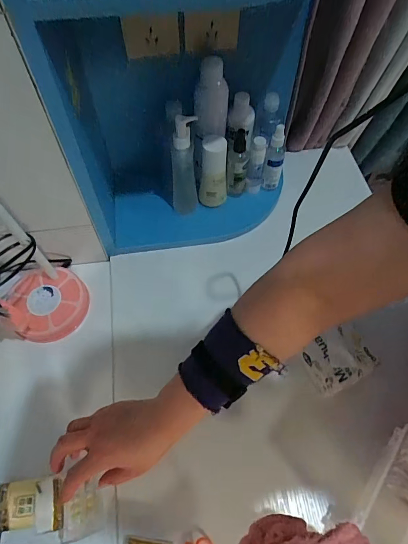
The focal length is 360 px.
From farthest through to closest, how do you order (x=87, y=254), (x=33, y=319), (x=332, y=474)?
(x=87, y=254)
(x=33, y=319)
(x=332, y=474)

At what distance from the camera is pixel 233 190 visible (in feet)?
2.28

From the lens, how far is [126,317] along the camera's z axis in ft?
1.91

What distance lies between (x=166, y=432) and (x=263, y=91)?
0.53m

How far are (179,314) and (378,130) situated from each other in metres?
0.56

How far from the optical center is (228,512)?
0.47m

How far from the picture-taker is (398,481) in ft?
1.44

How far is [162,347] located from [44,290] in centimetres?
22.7

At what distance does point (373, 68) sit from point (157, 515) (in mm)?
744

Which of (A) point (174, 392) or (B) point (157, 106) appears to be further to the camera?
(B) point (157, 106)

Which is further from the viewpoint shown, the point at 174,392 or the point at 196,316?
the point at 196,316

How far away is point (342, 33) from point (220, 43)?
181 millimetres

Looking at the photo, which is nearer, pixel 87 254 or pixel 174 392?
pixel 174 392

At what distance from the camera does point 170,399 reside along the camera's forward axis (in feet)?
1.33

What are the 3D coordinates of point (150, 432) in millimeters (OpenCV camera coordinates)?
(-59, 179, 398)

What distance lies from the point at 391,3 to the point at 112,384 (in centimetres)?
67.0

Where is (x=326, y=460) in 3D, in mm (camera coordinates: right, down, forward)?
(170, 261, 498)

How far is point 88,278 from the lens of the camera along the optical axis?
25.05 inches

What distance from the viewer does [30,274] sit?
0.62 metres

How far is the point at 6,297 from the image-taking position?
0.60 meters

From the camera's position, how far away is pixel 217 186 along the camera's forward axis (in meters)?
0.65

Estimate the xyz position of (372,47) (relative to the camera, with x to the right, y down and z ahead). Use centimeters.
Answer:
(26.3, -35.1, 55.9)

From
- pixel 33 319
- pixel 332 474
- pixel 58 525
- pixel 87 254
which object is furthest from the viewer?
pixel 87 254
